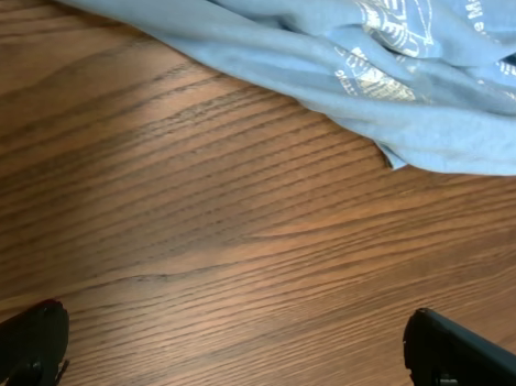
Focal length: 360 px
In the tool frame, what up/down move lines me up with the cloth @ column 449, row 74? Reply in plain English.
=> The gripper should go 42 millimeters up.
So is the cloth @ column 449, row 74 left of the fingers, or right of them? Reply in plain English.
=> Should be right.
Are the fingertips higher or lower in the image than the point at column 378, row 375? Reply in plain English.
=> In the image, the fingertips appear higher than the point at column 378, row 375.
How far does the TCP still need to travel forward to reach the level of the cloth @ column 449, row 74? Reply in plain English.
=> Roughly 163 millimeters.
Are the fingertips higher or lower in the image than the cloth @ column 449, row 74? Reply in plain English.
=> The fingertips are lower in the image.
